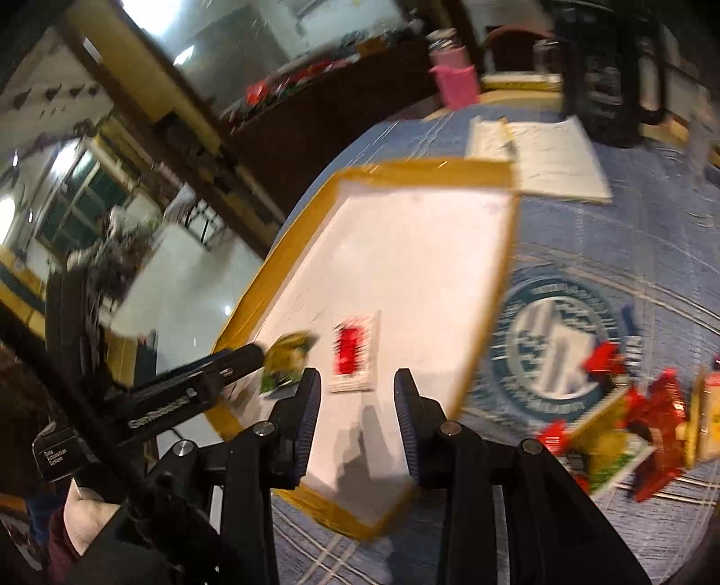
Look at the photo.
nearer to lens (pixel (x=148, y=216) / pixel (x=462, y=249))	Pixel (x=462, y=249).
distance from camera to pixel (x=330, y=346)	10 in.
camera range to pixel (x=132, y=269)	128 in.
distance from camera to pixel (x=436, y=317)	9 in.
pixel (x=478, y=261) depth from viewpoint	9 in.
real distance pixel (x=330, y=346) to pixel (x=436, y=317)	4 in.
